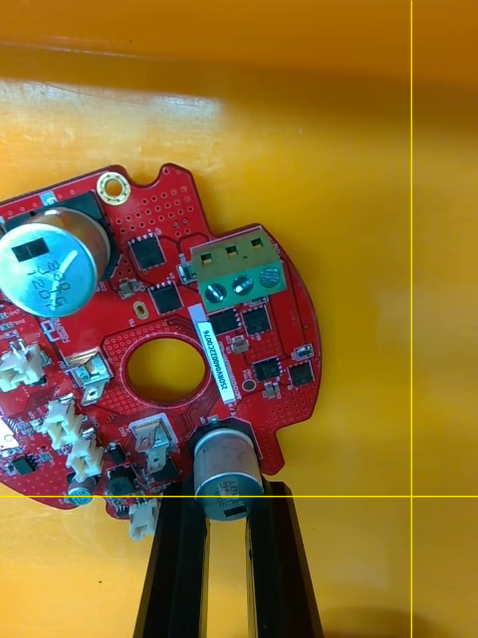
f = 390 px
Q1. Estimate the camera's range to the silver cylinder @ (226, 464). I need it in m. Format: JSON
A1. {"result_m": 0.090}

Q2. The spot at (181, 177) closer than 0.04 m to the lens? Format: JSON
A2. {"result": false}

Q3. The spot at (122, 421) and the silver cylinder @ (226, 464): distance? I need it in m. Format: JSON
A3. {"result_m": 0.028}

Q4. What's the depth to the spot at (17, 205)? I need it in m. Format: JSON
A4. {"result_m": 0.078}

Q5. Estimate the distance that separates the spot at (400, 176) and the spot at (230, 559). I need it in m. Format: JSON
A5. {"result_m": 0.129}

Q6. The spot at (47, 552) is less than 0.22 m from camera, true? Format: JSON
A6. {"result": true}

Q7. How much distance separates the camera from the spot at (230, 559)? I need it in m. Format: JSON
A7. {"result_m": 0.133}

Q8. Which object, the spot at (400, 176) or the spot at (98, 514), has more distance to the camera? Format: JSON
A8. {"result": "spot at (98, 514)"}

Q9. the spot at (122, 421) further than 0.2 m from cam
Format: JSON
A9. {"result": false}

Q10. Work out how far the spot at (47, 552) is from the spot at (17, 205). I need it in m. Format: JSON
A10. {"result_m": 0.123}

